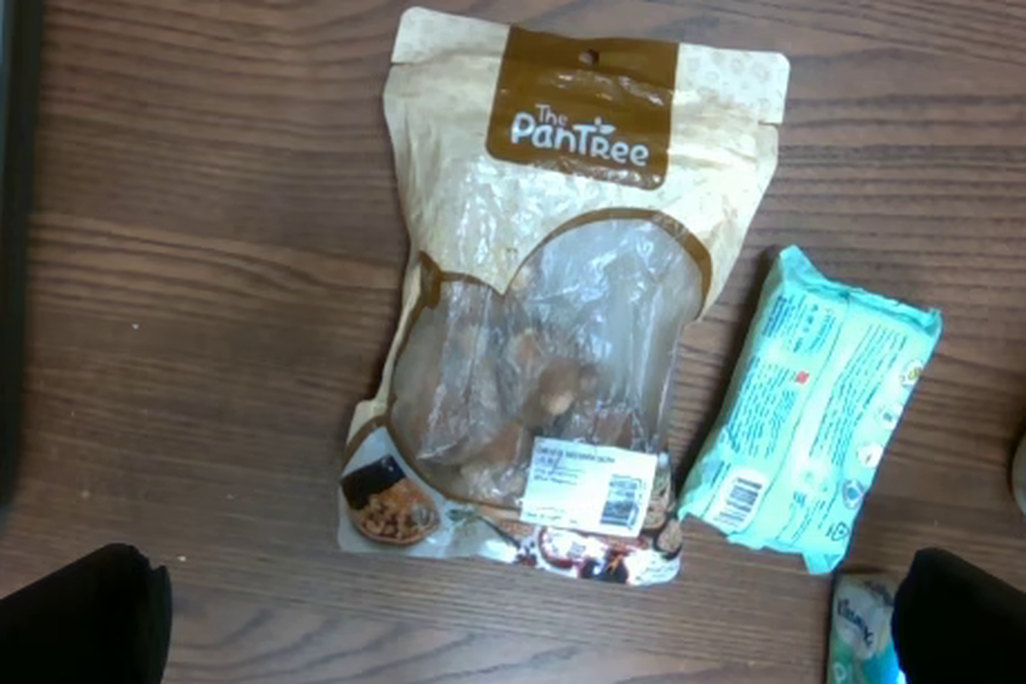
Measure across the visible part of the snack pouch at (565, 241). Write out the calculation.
Real size ≈ 21.5 cm
Edges: (525, 563), (591, 40)
Size in pixels = sqrt((591 - 525)^2 + (563 - 40)^2) = 527 px
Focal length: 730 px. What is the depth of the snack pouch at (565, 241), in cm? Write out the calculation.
Depth = focal length * real size / size in pixels = 730 * 21.5 / 527 = 29.8 cm
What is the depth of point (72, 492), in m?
0.317
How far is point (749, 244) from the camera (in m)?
0.314
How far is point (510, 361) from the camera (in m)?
0.284
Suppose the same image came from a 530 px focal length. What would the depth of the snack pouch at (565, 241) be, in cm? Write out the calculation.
Depth = focal length * real size / size in pixels = 530 * 21.5 / 527 = 21.6 cm
